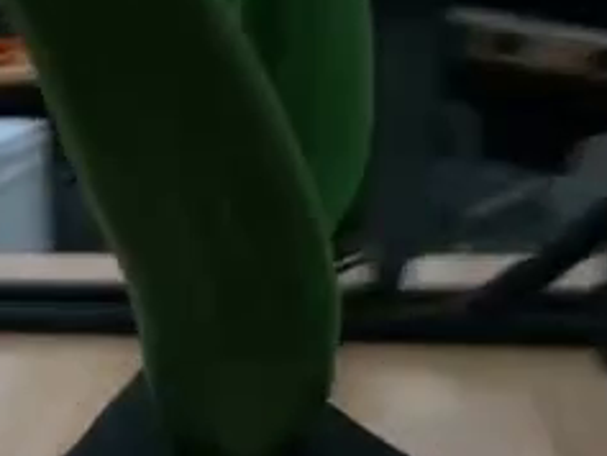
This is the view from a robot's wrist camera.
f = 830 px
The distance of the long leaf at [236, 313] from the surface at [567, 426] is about 53.1 centimeters.
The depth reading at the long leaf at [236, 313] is 8.3 centimeters.
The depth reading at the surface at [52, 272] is 79.3 centimeters.
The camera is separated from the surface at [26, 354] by 66.1 centimeters.
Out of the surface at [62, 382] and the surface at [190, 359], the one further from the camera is the surface at [62, 382].
